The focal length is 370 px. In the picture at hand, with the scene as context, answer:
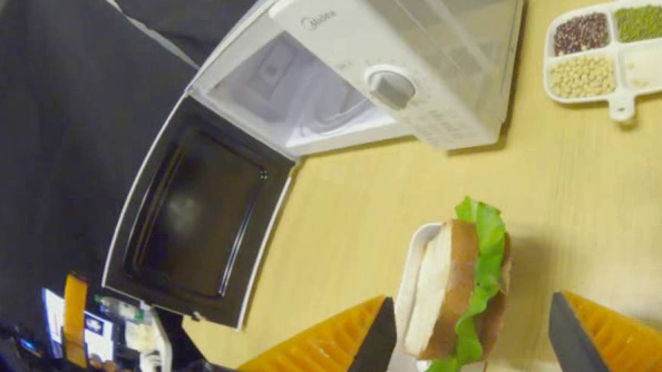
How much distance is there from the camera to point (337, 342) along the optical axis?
112mm

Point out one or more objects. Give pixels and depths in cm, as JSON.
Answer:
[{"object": "sandwich", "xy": [459, 286], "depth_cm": 15.6}]

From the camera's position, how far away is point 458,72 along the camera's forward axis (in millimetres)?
267

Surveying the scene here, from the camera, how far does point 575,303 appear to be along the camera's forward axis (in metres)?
0.11

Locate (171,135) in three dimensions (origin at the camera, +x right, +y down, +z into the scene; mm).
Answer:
(-258, -80, 516)

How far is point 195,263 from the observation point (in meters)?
0.54

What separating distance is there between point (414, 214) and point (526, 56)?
0.25 meters

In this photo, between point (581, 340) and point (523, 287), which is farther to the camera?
point (523, 287)

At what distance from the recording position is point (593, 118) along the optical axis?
242 mm

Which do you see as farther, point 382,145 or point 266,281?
point 266,281

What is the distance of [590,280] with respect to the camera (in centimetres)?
19.3

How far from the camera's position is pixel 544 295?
0.710 feet

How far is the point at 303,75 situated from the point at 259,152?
0.18 metres

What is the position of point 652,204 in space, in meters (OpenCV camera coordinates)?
(0.219, 0.020, 0.174)

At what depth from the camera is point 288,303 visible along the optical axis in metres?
0.48

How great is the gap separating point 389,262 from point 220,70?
0.33m

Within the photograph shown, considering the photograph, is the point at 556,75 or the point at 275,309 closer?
the point at 556,75

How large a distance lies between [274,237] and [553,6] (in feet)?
1.90
